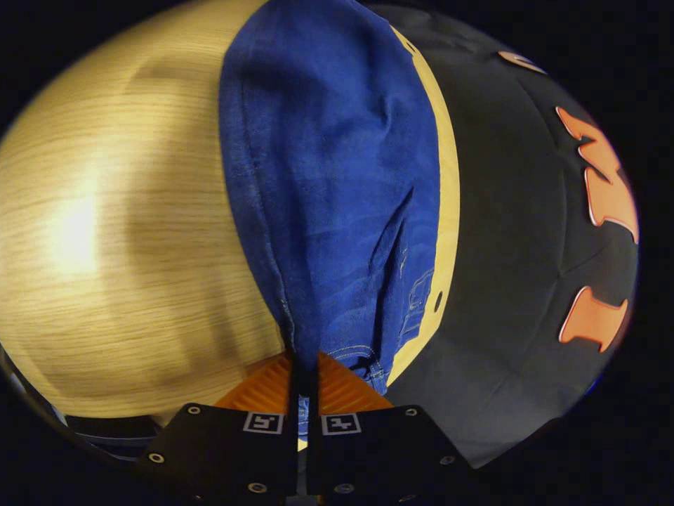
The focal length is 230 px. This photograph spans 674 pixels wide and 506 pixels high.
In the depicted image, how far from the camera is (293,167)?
0.357 feet

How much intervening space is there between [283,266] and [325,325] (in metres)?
0.06

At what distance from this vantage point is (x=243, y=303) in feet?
0.35

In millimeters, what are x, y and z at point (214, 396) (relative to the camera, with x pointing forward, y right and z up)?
(92, -67, -95)

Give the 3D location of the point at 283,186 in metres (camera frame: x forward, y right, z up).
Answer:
(0.106, -0.025, 0.038)

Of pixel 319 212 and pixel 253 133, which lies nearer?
pixel 253 133

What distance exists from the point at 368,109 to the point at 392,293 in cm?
16.9

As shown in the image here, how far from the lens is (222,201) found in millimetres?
90

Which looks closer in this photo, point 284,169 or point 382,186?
point 284,169

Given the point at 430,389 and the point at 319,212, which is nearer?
the point at 319,212

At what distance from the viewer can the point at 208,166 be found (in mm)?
81

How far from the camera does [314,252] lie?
12.7 cm

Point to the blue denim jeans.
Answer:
(334, 176)

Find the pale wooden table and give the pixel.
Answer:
(130, 232)

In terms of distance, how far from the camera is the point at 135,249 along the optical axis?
6.2 centimetres

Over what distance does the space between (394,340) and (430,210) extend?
18.8cm

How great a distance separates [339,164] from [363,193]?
0.102ft

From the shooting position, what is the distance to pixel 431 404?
1.620 feet

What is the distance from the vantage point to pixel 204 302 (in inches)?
3.48
